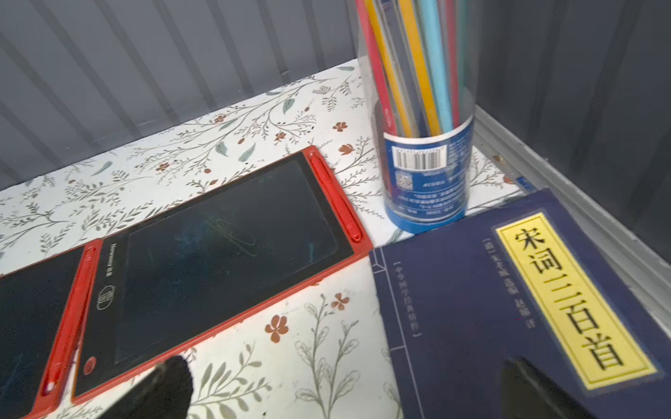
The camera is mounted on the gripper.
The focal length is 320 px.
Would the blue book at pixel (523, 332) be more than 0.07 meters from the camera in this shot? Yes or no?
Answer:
yes
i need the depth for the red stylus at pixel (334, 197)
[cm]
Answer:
Maybe 27.5 centimeters.
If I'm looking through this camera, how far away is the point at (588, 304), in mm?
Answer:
About 164 millimeters from the camera.
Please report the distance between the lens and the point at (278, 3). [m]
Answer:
Estimated at 0.394 meters.
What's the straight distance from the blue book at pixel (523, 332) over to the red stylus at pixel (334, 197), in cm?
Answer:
Somewhere around 16.4 centimeters.
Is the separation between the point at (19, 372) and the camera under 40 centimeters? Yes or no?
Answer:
yes
